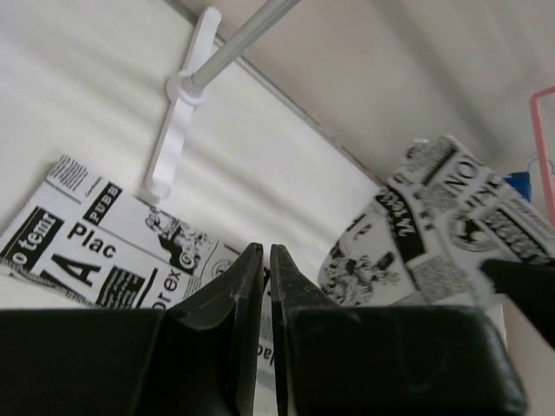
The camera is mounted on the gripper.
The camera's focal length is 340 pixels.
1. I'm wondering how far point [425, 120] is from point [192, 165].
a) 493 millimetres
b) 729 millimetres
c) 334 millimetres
a)
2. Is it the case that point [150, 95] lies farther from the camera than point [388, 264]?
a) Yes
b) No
a)
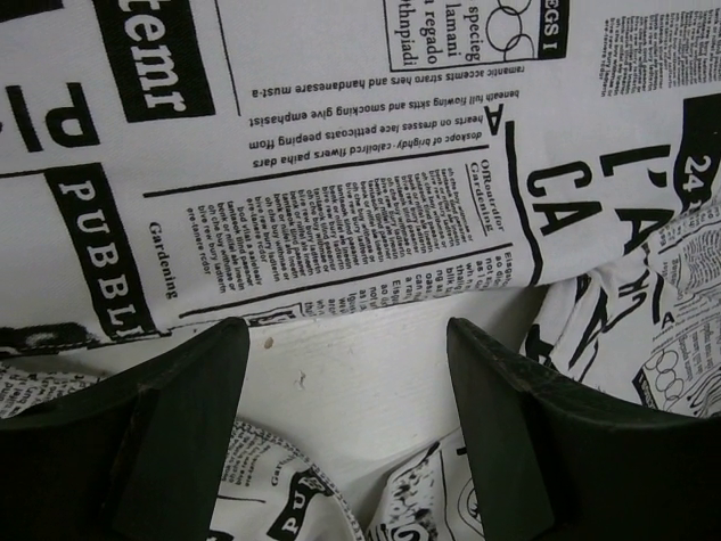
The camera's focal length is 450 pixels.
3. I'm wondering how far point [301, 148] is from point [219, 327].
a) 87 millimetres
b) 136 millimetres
a)
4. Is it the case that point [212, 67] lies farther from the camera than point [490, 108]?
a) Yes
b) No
b)
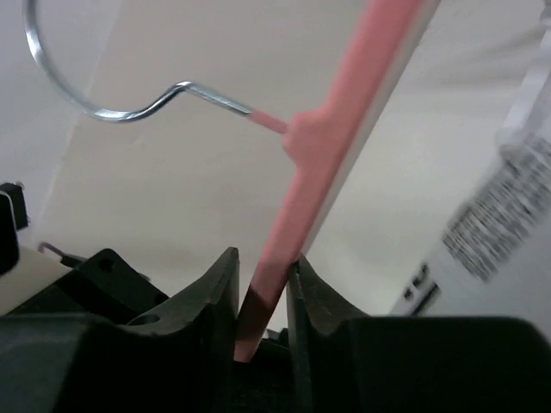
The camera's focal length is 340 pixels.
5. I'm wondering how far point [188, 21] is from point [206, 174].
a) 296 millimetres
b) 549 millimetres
a)
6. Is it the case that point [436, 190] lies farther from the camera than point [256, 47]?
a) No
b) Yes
a)
